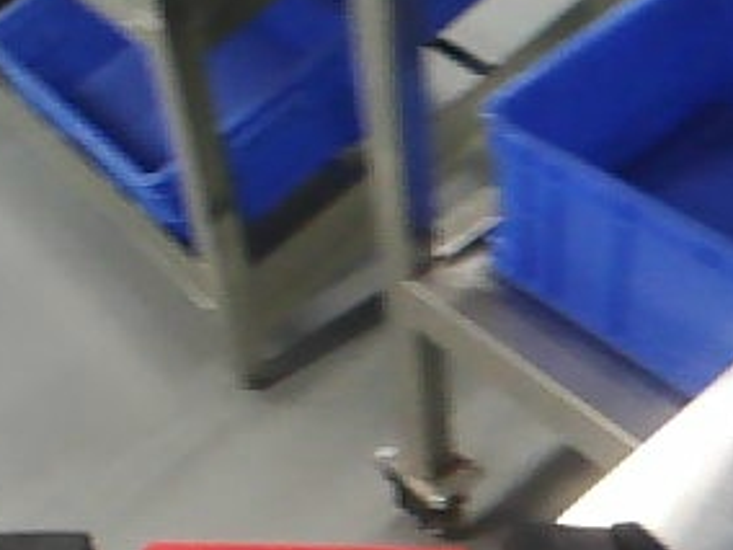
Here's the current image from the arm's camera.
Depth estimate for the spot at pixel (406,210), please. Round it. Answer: 100 centimetres from the camera.
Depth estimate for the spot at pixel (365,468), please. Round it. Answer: 139 centimetres from the camera.
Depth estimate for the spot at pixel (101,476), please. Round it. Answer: 139 centimetres from the camera.
